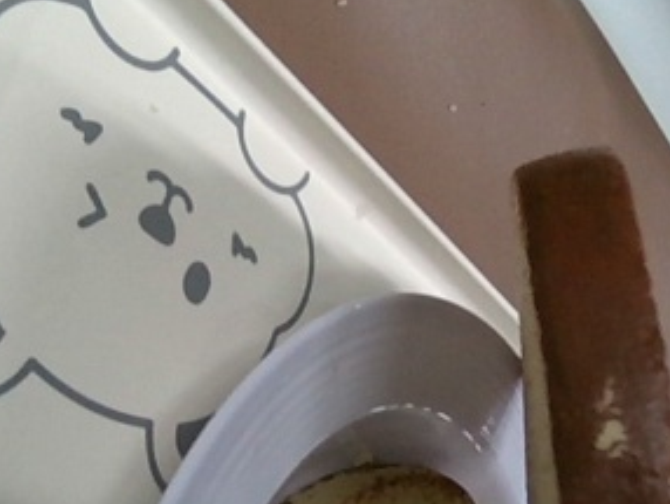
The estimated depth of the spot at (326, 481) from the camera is 0.239 metres.
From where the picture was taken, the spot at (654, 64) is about 0.535 metres away.
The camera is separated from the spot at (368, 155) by 0.291 metres.
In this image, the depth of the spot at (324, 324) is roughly 0.208 metres.
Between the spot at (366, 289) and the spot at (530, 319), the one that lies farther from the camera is the spot at (366, 289).
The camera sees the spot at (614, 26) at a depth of 0.486 metres.
